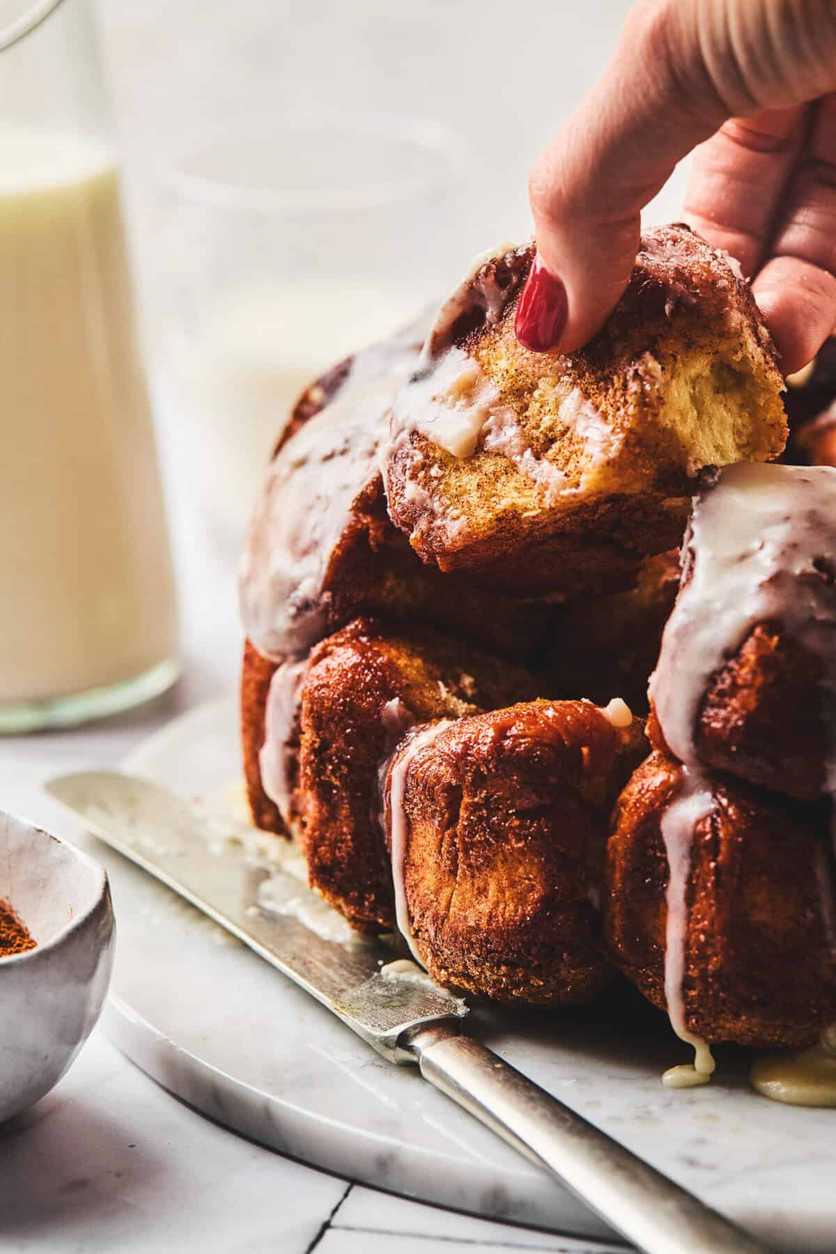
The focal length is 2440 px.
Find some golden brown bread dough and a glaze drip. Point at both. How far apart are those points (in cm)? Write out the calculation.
Golden brown bread dough: at (582, 421), depth ≈ 34.9 cm
Glaze drip: at (677, 909), depth ≈ 34.3 cm
Gap in the image plane ≈ 7.0 cm
Depth gap = 34.9 − 34.3 = 0.6 cm
Total distance = √(gap in the image plane² + depth gap²) = √(7.0² + 0.6²) = 7.0 cm
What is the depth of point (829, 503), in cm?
34.0
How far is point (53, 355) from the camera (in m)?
0.494
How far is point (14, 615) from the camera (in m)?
0.508
